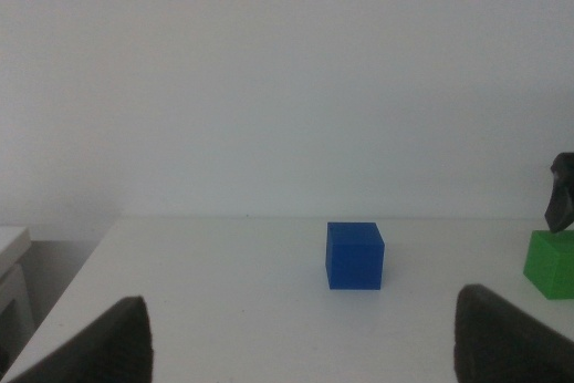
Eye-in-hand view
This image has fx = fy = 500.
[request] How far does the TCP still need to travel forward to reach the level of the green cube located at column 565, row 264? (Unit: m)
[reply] 0.309 m
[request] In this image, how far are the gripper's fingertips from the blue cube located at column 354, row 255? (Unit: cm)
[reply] 36.8 cm
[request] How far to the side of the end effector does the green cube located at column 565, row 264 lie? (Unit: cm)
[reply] right: 25.2 cm
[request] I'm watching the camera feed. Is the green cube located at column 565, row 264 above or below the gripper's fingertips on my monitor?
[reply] above
